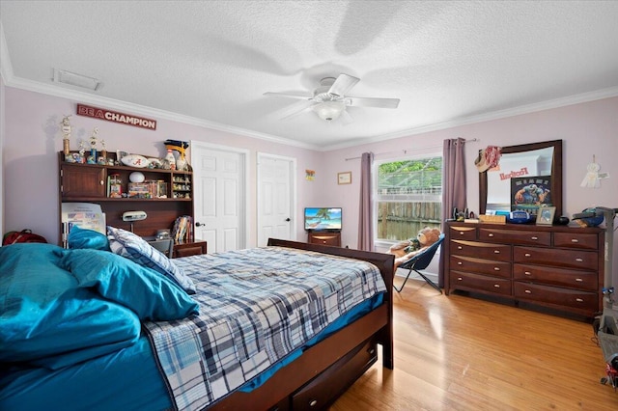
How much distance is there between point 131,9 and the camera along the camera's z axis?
1.74 metres

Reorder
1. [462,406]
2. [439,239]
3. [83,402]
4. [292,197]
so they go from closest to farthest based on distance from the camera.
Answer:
[83,402]
[462,406]
[439,239]
[292,197]

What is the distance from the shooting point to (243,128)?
4.41 m

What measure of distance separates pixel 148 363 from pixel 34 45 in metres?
2.61

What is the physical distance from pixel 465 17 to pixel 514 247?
8.57 feet

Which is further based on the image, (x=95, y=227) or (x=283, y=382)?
(x=95, y=227)

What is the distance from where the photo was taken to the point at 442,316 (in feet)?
9.85

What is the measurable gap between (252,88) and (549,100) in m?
3.45

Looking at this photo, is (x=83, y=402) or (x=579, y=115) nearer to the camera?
(x=83, y=402)

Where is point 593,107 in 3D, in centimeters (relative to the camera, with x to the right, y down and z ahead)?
(316, -109, 307)

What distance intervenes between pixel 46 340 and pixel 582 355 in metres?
3.40

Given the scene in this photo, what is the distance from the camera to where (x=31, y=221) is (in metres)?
2.75

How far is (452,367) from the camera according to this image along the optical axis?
2.09m

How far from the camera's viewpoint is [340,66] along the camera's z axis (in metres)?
2.39

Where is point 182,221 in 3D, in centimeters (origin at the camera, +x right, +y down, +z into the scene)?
(-164, 21, 357)

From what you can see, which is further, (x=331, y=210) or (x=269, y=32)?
(x=331, y=210)

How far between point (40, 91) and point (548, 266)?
18.5 feet

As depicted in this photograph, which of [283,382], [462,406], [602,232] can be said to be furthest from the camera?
[602,232]

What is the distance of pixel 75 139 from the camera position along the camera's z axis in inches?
118

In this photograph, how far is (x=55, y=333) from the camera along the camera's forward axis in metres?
0.80

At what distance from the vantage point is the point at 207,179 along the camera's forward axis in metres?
4.11

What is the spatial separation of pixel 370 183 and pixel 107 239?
165 inches

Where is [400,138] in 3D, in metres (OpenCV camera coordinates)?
(1.55, -1.14, 4.69)
